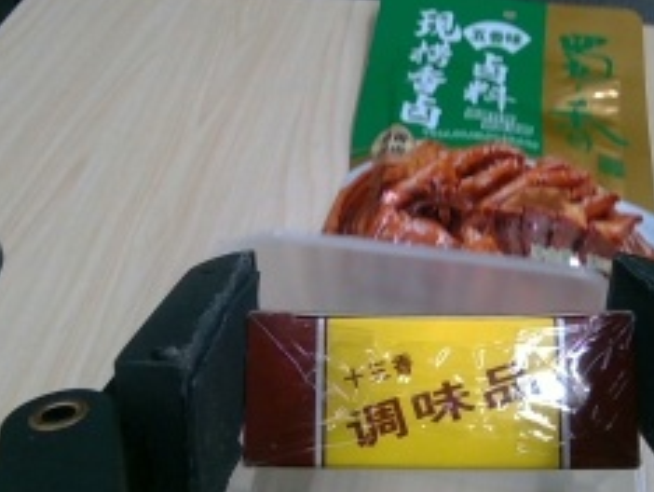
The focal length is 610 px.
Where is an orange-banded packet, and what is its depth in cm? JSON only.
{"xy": [412, 389], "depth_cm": 8.5}
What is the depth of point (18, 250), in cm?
30.6
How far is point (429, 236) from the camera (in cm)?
28.7
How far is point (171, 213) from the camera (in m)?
0.317
